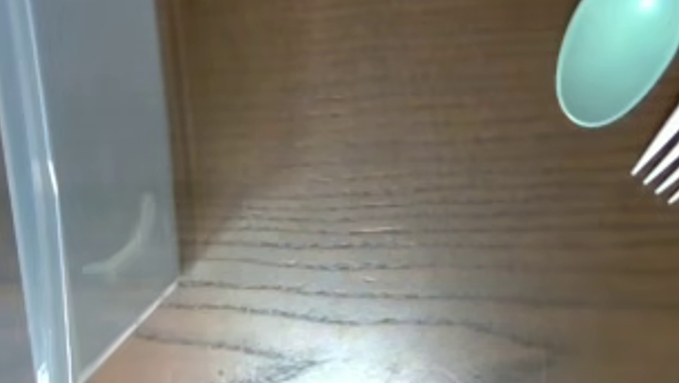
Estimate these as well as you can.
Depth to the surface at (201,172), please.
a) 25.7 cm
b) 16.0 cm
c) 10.0 cm
d) 6.2 cm
a) 25.7 cm
How much distance separates the camera from the surface at (188,326)?
a) 8.8 cm
b) 18.5 cm
c) 26.9 cm
d) 12.8 cm
c) 26.9 cm
Would you say the surface at (381,359) sits under 10 cm away from the camera?
a) Yes
b) No
b) No
What's the camera's distance to the surface at (259,210)?
a) 25.5 cm
b) 8.6 cm
c) 14.8 cm
a) 25.5 cm
